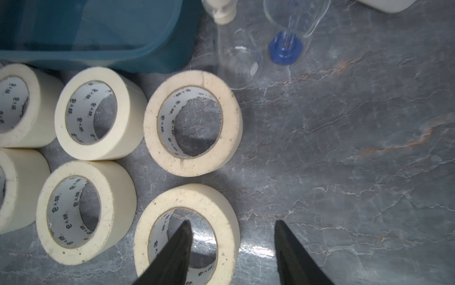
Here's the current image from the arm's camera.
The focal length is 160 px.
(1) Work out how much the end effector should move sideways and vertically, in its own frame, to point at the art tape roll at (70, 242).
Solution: left by 20.8 cm and down by 11.5 cm
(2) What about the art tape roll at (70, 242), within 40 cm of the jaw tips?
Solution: yep
